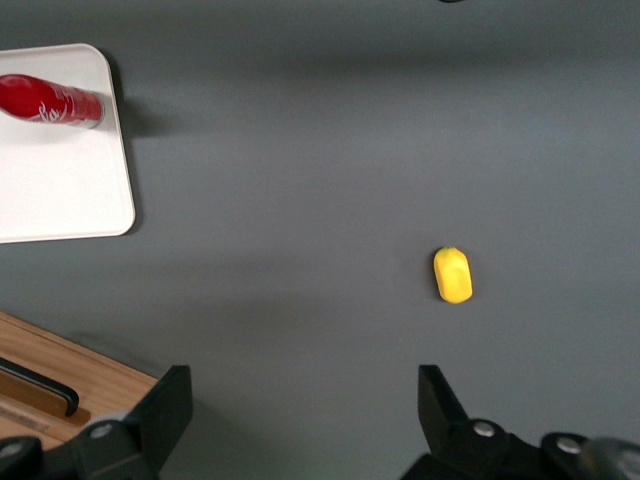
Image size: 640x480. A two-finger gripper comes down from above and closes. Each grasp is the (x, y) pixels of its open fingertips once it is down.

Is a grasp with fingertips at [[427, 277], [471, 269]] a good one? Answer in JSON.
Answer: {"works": true}

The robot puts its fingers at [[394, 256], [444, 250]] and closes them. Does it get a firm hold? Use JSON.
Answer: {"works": false, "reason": "finger_hits_object"}

